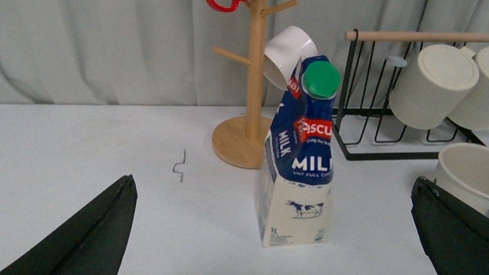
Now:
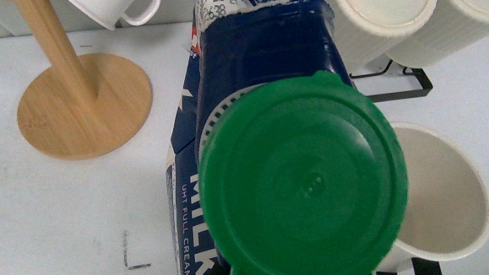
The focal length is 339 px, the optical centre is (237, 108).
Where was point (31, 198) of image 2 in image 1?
[224, 184]
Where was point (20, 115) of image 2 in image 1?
[214, 141]
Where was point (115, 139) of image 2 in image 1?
hidden
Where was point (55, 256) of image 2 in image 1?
[245, 214]
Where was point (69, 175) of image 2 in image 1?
[246, 176]
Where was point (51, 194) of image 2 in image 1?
[236, 184]
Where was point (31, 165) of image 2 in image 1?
[221, 168]
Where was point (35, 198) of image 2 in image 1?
[226, 185]
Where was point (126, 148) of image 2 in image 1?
hidden
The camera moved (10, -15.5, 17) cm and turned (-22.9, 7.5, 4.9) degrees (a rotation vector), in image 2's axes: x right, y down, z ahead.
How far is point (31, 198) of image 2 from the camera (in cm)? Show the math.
Same point in image 1: (224, 184)
Lens distortion: small
Corrected for the turn = (224, 184) rotated by (22.9, -7.5, -4.9) degrees = (180, 49)
Disparity in x = 180 − 31 = 149 px
Pixels from centre = 180 − 237 = -57 px
Depth = (focal length × move right − pixels from centre × move ahead) ÷ disparity = (339 × 10 − (-57) × 17) ÷ 149 = (3390 − (-969)) ÷ 149 = 4359 ÷ 149 = 29.3 cm
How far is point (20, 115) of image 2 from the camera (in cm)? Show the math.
Same point in image 1: (214, 141)
Lens distortion: small
Corrected for the turn = (214, 141) rotated by (22.9, -7.5, -4.9) degrees = (163, 6)
Disparity in x = 163 − 20 = 143 px
Pixels from centre = 163 − 237 = -74 px
Depth = (focal length × move right − pixels from centre × move ahead) ÷ disparity = (339 × 10 − (-74) × 17) ÷ 143 = (3390 − (-1258)) ÷ 143 = 4648 ÷ 143 = 32.5 cm
